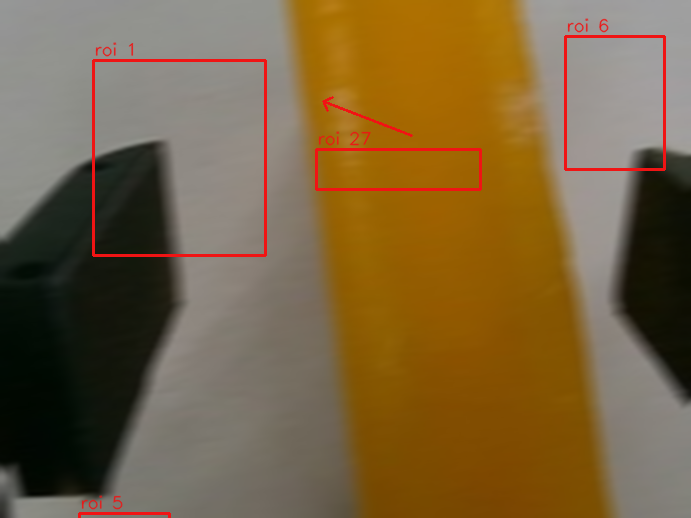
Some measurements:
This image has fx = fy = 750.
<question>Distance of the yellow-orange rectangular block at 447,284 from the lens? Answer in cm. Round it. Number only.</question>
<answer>9</answer>
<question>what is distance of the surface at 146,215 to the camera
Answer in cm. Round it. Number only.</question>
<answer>10</answer>
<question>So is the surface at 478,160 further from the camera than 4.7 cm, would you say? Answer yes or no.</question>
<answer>yes</answer>
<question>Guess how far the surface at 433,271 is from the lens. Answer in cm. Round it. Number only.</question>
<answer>9</answer>
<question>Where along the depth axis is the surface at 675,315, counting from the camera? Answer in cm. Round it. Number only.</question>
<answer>10</answer>
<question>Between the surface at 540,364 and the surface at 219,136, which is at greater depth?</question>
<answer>surface at 219,136</answer>
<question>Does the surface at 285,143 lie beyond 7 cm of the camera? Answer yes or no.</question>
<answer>yes</answer>
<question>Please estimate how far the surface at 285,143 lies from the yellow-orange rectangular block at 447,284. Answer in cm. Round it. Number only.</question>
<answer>8</answer>
